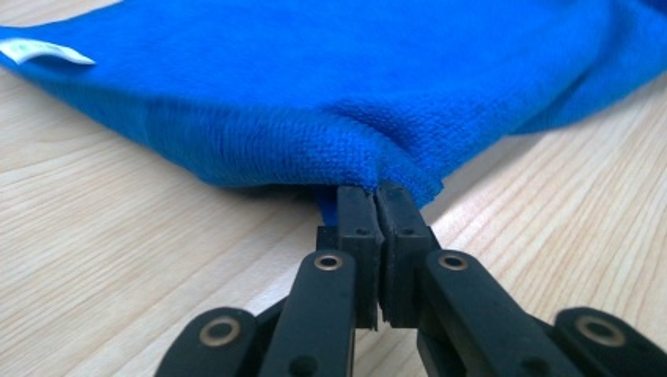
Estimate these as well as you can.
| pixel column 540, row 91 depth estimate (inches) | 5.9 |
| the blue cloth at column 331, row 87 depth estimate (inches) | 6.8 |
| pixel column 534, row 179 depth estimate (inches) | 5.9 |
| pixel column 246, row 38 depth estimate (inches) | 7.7 |
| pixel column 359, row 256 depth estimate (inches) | 3.1 |
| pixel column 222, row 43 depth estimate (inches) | 7.6 |
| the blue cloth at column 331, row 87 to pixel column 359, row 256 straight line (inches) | 4.6 |
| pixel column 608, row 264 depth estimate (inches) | 5.1 |
